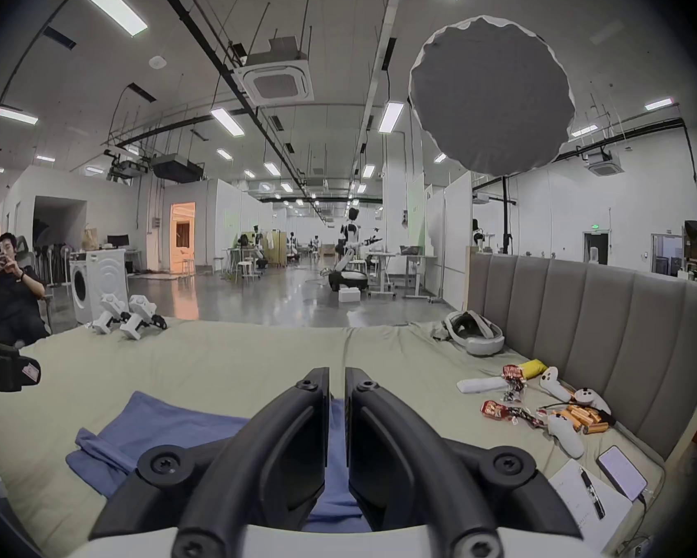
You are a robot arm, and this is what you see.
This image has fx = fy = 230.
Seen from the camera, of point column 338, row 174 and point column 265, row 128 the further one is point column 338, row 174.
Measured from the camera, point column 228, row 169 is 6.67 metres away.
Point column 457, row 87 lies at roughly 0.78 metres from the camera.
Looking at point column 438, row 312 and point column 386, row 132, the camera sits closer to point column 438, row 312.
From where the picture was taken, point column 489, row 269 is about 0.90 metres away.
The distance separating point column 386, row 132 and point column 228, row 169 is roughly 5.39 metres.
